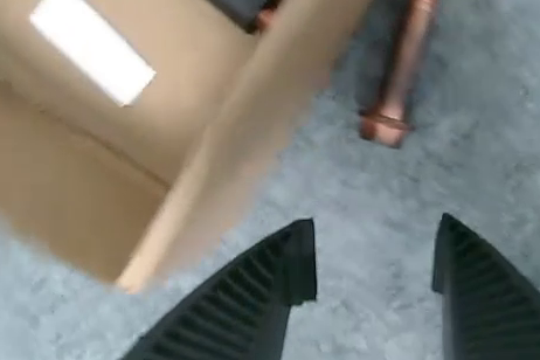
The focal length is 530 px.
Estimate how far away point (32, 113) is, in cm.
19.3
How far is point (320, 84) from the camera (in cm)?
18.7
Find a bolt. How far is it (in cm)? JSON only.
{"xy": [407, 40], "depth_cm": 17.0}
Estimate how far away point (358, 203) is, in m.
0.189
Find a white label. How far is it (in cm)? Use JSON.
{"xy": [92, 42], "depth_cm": 19.6}
